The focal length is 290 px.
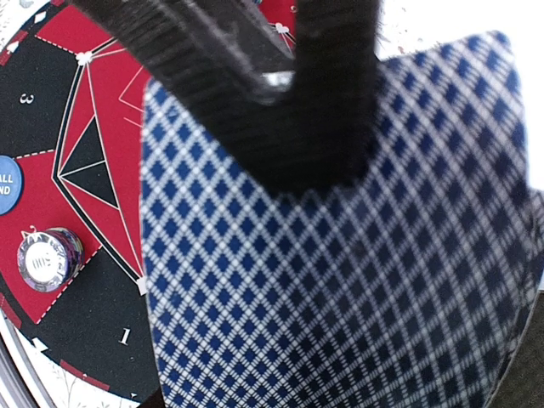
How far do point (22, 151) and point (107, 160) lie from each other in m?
0.080

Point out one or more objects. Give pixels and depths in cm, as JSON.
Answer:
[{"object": "striped poker chip", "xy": [48, 258], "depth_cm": 14.7}]

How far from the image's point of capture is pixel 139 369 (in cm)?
18.4

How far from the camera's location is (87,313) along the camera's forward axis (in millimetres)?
176

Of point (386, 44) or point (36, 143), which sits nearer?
point (36, 143)

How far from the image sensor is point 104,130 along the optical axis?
0.202 meters

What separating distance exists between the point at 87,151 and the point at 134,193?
0.176 feet

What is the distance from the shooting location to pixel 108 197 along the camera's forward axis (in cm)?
19.7

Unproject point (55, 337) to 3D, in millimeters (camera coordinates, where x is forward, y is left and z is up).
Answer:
(162, 167, -103)

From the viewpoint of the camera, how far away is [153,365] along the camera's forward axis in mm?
189

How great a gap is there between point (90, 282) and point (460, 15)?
0.665m

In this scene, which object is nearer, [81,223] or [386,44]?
[81,223]

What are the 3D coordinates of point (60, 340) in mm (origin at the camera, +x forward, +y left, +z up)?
(163, 163, -106)

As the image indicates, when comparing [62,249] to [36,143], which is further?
[36,143]

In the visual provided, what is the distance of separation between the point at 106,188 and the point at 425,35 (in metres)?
0.538

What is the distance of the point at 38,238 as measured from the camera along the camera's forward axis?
14.6cm

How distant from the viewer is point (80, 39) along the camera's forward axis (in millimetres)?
199

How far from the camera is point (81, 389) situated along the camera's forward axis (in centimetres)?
16.2
